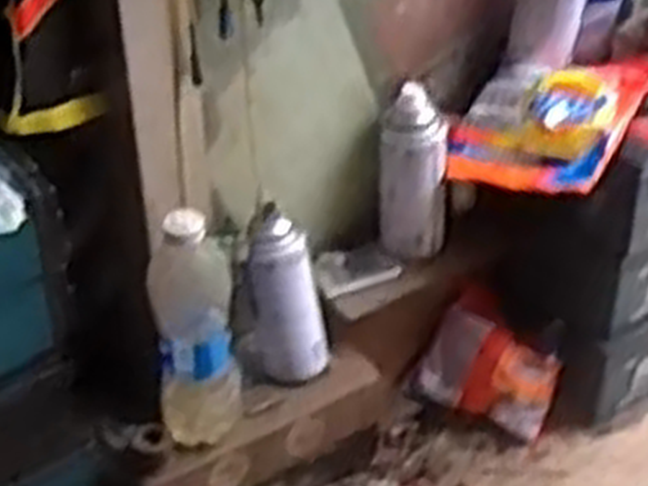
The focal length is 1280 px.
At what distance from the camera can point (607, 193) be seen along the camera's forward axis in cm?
115.0

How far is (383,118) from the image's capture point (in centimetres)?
115.7

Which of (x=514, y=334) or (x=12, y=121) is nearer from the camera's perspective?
(x=12, y=121)

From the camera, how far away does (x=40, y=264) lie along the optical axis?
0.932m

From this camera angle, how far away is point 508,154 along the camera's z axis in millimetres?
1166

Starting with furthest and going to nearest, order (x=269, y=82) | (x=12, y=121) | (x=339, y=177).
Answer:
(x=339, y=177), (x=269, y=82), (x=12, y=121)

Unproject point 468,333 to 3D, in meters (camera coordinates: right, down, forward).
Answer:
(0.140, 0.088, 1.273)

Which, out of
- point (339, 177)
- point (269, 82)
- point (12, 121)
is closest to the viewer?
point (12, 121)

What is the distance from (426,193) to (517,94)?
0.122m

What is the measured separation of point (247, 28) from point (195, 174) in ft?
0.427

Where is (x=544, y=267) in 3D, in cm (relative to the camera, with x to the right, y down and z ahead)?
(20.4, 2.3, 122.5)

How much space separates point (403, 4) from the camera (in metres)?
1.160

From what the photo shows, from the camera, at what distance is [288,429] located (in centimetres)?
114.2

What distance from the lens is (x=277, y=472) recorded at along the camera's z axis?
1.151 metres

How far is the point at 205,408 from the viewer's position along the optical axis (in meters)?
1.094

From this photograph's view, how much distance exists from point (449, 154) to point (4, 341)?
17.75 inches

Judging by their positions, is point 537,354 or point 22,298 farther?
point 537,354

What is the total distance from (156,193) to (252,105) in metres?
0.111

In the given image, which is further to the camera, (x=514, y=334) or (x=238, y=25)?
(x=514, y=334)

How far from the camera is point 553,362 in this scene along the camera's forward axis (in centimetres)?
126.3

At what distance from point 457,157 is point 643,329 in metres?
0.252

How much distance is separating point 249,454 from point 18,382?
240 mm

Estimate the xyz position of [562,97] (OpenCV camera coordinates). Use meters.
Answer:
(0.211, -0.130, 1.170)
